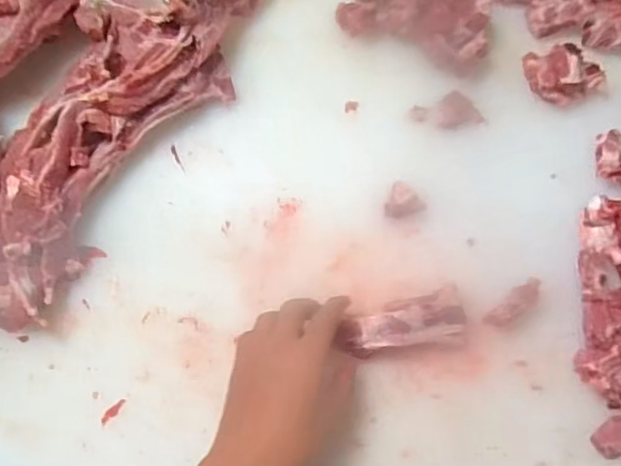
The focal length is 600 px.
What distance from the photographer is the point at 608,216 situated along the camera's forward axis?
56.0 cm

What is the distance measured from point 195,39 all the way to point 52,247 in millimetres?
222

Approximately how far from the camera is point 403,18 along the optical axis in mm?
592

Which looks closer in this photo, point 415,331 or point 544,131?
point 415,331

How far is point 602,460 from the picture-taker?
1.744 ft

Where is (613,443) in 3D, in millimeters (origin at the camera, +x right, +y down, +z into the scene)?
(259, 182, 533)

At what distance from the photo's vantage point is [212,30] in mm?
543

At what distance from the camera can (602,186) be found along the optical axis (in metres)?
0.591

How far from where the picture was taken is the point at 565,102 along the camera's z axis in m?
0.603

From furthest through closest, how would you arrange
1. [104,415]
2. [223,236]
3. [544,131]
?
1. [544,131]
2. [223,236]
3. [104,415]

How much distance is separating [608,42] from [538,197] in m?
0.163

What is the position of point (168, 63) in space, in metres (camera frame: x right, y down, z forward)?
(-0.125, -0.148, 0.528)

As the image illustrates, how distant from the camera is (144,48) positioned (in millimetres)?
528

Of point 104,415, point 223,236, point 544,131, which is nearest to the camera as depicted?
point 104,415

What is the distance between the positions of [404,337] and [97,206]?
29.5 centimetres

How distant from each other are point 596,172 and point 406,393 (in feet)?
0.891

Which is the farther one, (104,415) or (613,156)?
(613,156)

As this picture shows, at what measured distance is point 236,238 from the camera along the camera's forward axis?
546mm

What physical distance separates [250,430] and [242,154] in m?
0.262

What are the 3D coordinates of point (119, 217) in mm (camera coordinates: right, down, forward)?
(-174, -15, 531)

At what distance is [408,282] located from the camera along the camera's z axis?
55.1 cm

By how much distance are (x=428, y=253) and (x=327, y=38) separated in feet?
0.753
